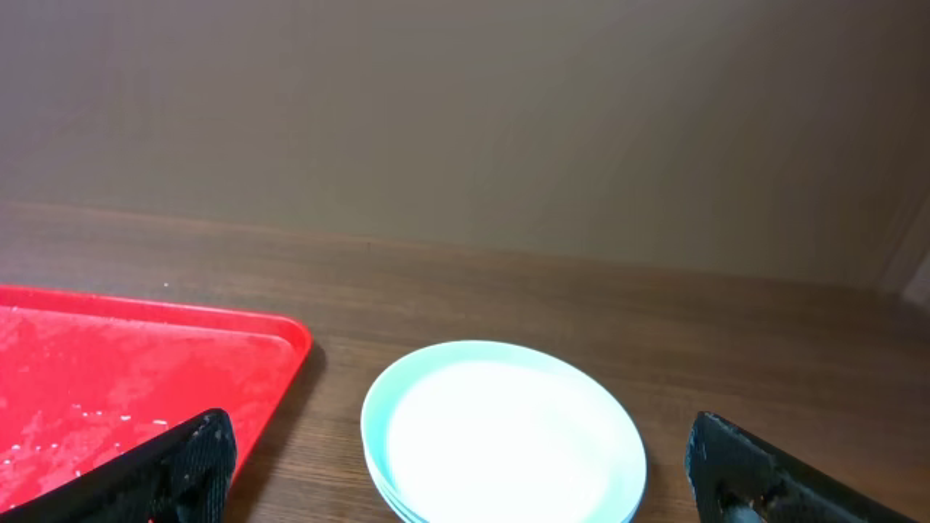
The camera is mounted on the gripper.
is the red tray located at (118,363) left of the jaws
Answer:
yes
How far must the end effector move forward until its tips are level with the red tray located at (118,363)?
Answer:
around 227 millimetres
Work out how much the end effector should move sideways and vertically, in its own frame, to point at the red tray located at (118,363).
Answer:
271 millimetres left, 156 millimetres down
